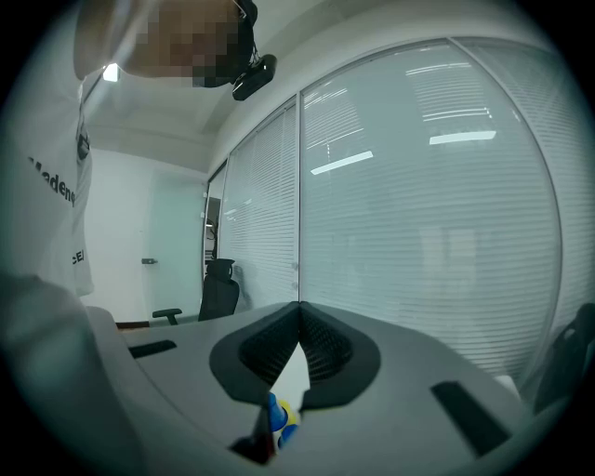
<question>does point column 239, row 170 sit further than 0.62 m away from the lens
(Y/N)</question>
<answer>Y</answer>
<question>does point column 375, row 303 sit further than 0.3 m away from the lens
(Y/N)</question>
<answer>Y</answer>
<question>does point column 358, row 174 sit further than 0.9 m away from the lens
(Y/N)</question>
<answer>N</answer>
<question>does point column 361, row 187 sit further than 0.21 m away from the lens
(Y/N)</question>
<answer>Y</answer>
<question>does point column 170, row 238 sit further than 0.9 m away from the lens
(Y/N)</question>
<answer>Y</answer>
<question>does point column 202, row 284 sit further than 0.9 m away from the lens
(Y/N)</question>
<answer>Y</answer>
